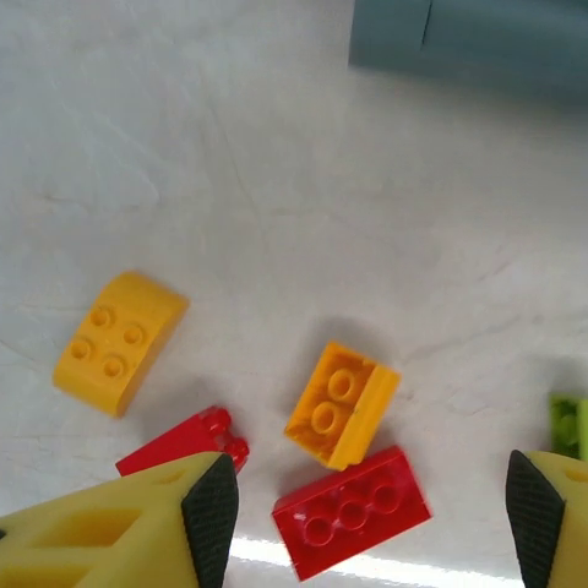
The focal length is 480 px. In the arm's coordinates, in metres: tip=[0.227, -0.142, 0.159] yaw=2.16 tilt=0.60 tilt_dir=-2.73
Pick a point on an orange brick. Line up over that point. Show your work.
Orange brick: at (341, 406)
Where the gripper would land: (337, 414)
Error right in the picture: about 0.002 m
Error up in the picture: about 0.002 m
Picture right, in the arm's axes = (cos(yaw), sin(yaw)) = (cos(2.16), sin(2.16)) = (-0.556, 0.831)
Picture up, in the arm's axes = (-sin(yaw), cos(yaw)) = (-0.831, -0.556)
Move = error right * picture right + error up * picture up = 0.002 * (-0.556, 0.831) + 0.002 * (-0.831, -0.556) = (-0.003, 0.001) m
Goal = tip + move = (0.227, -0.142) + (-0.003, 0.001) = (0.224, -0.141) m
Length of the move = sqrt((-0.003)^2 + 0.001^2) = 0.003 m
Lined up already (within 0.02 m)? 0.003 < 0.02, so yes
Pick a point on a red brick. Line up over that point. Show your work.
Red brick: at (353, 510)
Where the gripper would land: (337, 414)
Error right in the picture: about 0.008 m
Error up in the picture: about -0.042 m
Picture right, in the arm's axes = (cos(yaw), sin(yaw)) = (cos(2.16), sin(2.16)) = (-0.556, 0.831)
Picture up, in the arm's axes = (-sin(yaw), cos(yaw)) = (-0.831, -0.556)
Move = error right * picture right + error up * picture up = 0.008 * (-0.556, 0.831) + (-0.042) * (-0.831, -0.556) = (0.030, 0.030) m
Goal = tip + move = (0.227, -0.142) + (0.030, 0.030) = (0.257, -0.112) m
Length of the move = sqrt(0.030^2 + 0.030^2) = 0.042 m
Lined up already (within 0.02 m)? 0.042 >= 0.02, so no
